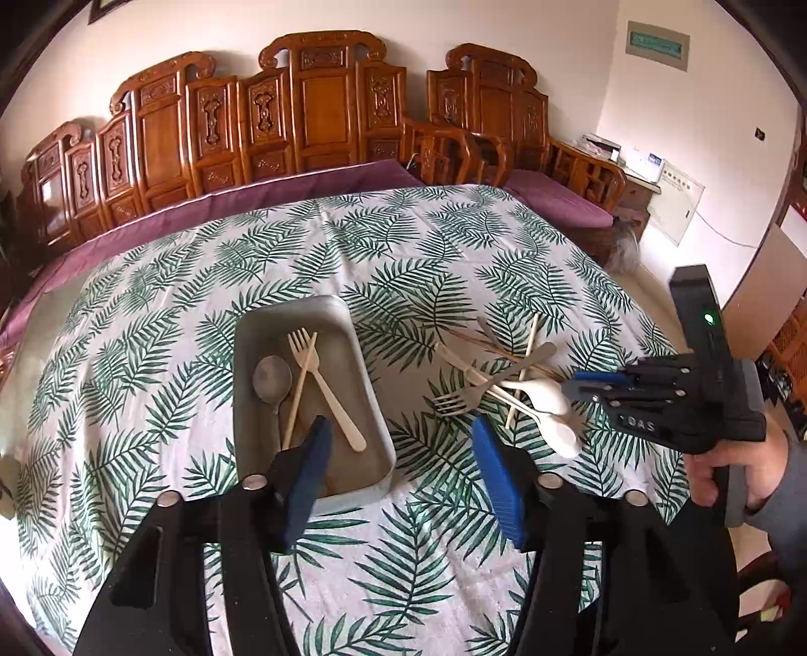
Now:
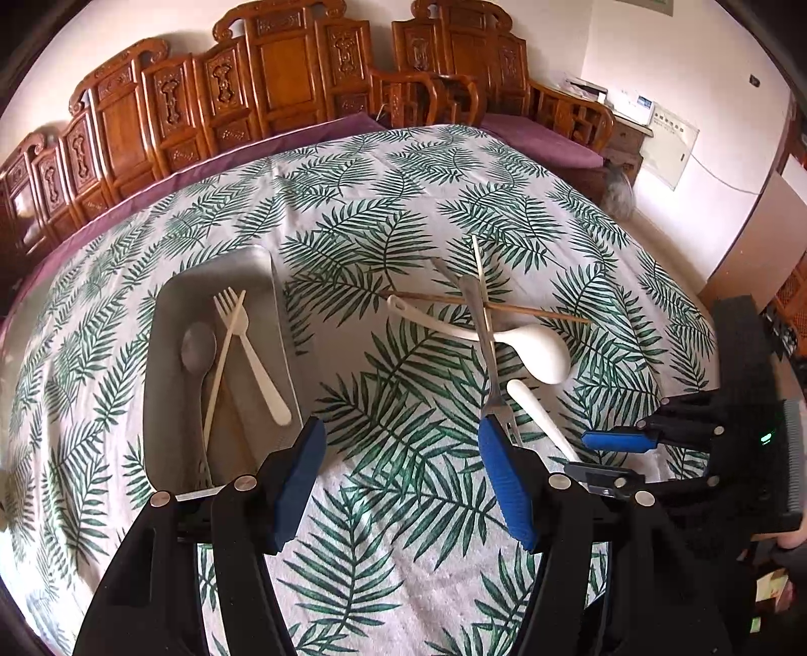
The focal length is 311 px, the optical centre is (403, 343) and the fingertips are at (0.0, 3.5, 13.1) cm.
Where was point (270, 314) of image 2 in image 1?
[338, 356]
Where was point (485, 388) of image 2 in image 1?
[516, 429]
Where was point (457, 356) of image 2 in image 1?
[495, 403]
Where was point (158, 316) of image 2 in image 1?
[237, 346]
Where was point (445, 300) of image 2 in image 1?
[485, 356]
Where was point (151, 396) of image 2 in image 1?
[237, 421]
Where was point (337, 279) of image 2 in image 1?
[395, 331]
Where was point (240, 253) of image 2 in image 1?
[317, 300]
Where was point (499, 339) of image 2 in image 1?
[528, 391]
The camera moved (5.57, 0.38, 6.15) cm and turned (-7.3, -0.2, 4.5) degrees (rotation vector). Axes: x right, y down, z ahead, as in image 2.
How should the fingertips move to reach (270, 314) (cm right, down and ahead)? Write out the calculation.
Match in image 1: (338, 356)
Lens distortion: too large to triangulate
Estimated depth ≈ 27.3 cm
Right of the camera ≈ -12.5 cm
Down from the camera ≈ -2.7 cm
From the fingertips = (right, down, depth) - fingertips = (-12.5, -2.7, 27.3) - (0.0, 3.5, 13.1) = (-12.5, -6.2, 14.2) cm
Would closing now pinch that exact spot? no
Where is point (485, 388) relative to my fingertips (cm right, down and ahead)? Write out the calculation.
Match in image 1: (516, 429)
Lens distortion: too large to triangulate
Estimated depth ≈ 23.9 cm
Right of the camera ≈ 6.5 cm
Down from the camera ≈ 3.6 cm
From the fingertips = (right, down, depth) - fingertips = (6.5, 3.6, 23.9) - (0.0, 3.5, 13.1) = (6.5, 0.1, 10.8) cm
Would closing now pinch that exact spot? no
